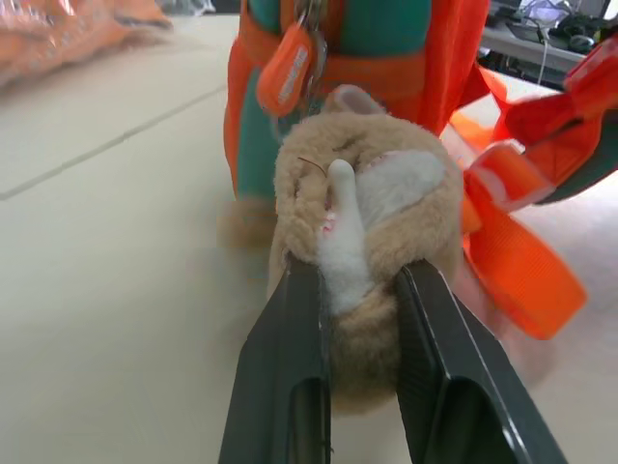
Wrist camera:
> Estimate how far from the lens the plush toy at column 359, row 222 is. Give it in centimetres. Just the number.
8.6
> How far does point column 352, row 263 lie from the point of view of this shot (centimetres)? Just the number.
7.9
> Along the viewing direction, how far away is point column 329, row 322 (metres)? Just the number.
0.074
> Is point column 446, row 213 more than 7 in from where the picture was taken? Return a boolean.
false
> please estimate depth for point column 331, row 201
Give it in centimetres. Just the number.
9.0
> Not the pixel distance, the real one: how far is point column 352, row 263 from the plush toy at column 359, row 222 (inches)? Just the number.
0.5
